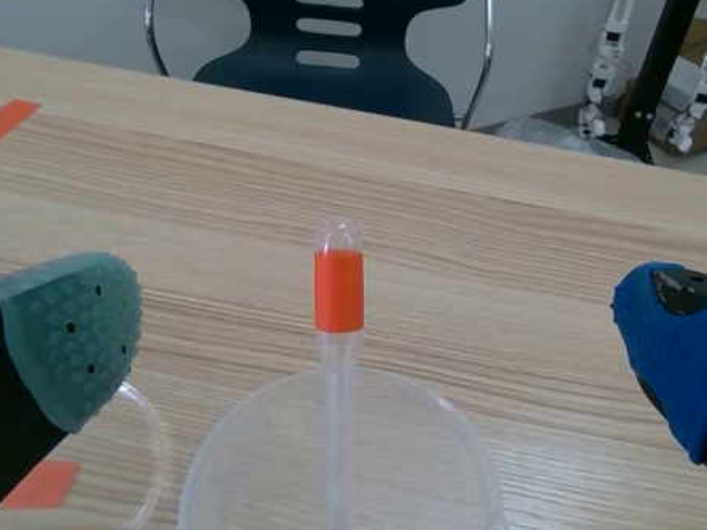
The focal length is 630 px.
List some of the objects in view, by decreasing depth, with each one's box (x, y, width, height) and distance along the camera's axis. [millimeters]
clear plastic bag: [494, 117, 145, 45]; 1708 mm
orange tape strip: [0, 459, 79, 50]; 232 mm
orange tape strip: [315, 249, 49, 84]; 160 mm

